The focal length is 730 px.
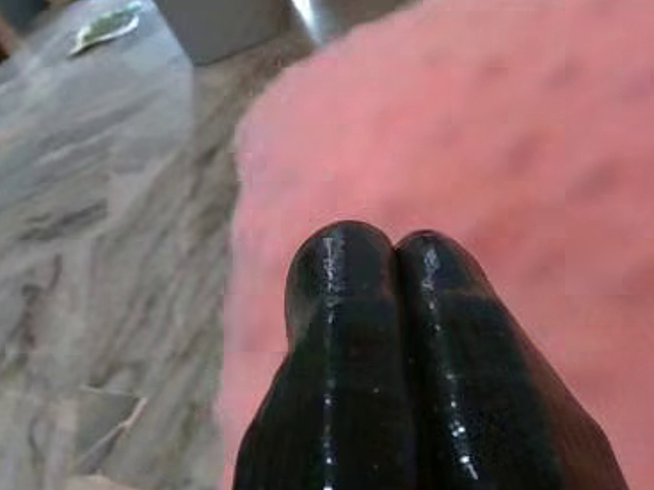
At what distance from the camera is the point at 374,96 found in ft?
0.76

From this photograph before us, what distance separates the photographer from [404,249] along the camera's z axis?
0.319 feet

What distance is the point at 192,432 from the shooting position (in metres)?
0.77

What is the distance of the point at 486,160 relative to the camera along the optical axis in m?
0.18

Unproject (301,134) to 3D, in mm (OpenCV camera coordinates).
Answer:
(-8, -37, 237)

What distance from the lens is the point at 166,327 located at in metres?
0.91

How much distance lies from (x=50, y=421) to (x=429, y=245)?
86.2 cm

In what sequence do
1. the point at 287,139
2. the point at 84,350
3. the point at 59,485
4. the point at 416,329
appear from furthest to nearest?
the point at 84,350
the point at 59,485
the point at 287,139
the point at 416,329

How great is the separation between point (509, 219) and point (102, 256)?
3.280ft

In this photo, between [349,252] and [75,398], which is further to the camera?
[75,398]

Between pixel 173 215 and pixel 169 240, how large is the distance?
6.1 centimetres

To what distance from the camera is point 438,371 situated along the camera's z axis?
0.07m

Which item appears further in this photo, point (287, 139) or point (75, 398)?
point (75, 398)

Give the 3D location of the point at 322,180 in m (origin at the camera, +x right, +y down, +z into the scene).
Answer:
(-0.001, -0.019, 0.209)

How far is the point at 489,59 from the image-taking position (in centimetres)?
21.7

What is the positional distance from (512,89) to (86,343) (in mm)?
847

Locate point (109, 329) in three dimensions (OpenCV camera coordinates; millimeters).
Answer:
(-282, 109, 950)

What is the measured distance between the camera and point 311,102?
0.25 meters

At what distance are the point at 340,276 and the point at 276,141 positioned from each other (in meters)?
0.17

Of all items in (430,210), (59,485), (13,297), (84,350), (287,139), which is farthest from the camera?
(13,297)

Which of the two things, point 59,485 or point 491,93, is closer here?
point 491,93

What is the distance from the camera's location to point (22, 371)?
3.134 feet
